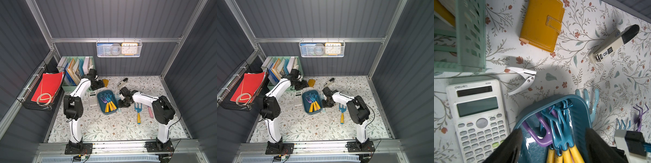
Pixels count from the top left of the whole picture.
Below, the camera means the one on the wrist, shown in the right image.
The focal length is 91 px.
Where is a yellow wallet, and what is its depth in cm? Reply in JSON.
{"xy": [541, 23], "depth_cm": 18.7}
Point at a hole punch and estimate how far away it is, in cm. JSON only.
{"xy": [529, 80], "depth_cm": 18.7}
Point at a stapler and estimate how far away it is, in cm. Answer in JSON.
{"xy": [614, 43], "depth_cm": 24.1}
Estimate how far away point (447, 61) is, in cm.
15.2
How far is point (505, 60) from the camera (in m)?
0.185
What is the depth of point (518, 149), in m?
0.090
